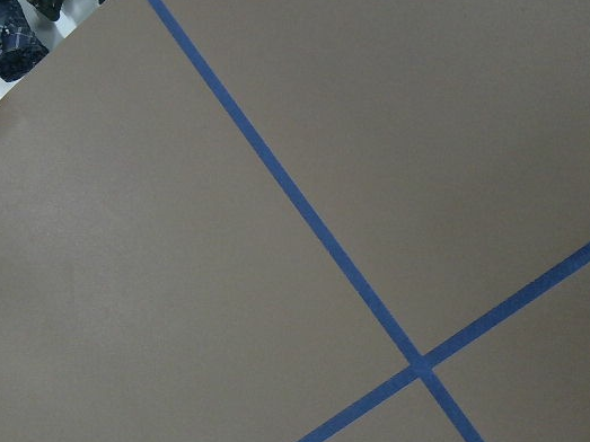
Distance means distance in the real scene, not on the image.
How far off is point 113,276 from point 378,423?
0.790 feet

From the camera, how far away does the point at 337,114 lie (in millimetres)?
401

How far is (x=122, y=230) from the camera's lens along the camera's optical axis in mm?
436

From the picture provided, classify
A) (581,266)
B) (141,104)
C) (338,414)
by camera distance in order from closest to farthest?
(581,266) → (338,414) → (141,104)

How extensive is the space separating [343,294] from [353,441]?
0.10 metres

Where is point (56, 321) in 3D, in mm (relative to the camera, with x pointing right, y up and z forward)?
(-204, -86, 442)

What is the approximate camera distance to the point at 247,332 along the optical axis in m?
0.40

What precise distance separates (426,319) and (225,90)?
0.24 m

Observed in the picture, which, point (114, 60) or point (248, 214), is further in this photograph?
point (114, 60)

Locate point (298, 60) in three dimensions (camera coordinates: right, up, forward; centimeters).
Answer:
(0.3, 12.5, 41.5)

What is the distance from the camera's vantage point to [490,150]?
371mm

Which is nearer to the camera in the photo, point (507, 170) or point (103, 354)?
point (507, 170)

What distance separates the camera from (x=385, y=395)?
1.204 feet

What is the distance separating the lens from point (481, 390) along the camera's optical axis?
352 millimetres

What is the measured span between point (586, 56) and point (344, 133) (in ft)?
0.56

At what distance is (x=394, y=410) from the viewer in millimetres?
364

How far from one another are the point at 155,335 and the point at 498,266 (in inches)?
10.41

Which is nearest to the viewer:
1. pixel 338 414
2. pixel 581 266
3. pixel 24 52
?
pixel 581 266

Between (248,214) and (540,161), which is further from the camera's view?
(248,214)

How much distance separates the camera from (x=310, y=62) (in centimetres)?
41.2

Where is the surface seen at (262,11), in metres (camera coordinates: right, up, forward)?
(-0.026, 0.168, 0.427)

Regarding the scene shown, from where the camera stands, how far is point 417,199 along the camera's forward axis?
37.9 cm
